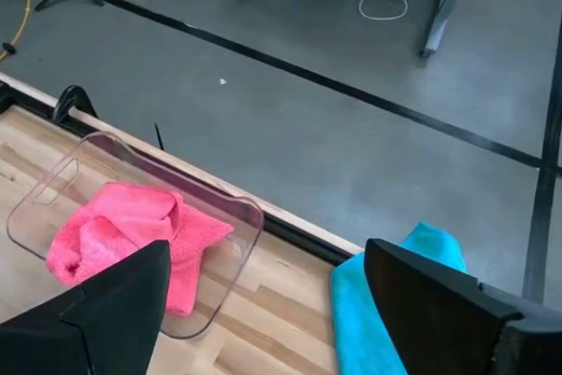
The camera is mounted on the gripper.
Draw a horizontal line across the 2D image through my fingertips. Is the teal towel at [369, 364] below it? yes
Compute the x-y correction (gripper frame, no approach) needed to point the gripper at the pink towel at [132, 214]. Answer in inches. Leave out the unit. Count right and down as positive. [-5.6, 4.7]
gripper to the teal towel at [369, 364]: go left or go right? right
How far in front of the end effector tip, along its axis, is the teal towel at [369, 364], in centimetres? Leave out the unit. 21.5
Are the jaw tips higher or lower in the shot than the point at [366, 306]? higher
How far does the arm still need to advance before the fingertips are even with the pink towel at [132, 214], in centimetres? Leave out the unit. 29.9
